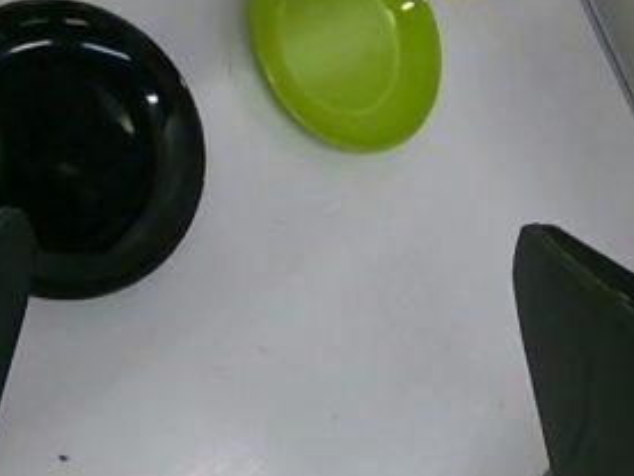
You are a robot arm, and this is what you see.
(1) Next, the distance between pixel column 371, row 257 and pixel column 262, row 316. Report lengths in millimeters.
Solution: 90
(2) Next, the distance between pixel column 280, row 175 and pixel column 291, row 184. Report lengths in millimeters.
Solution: 10
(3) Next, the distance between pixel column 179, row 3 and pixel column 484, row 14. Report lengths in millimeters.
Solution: 259
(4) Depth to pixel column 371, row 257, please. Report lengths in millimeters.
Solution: 565
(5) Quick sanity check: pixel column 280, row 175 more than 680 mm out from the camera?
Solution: nope
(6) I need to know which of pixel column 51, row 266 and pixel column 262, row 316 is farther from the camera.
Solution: pixel column 262, row 316
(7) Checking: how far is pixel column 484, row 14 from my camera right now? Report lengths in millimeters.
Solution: 659
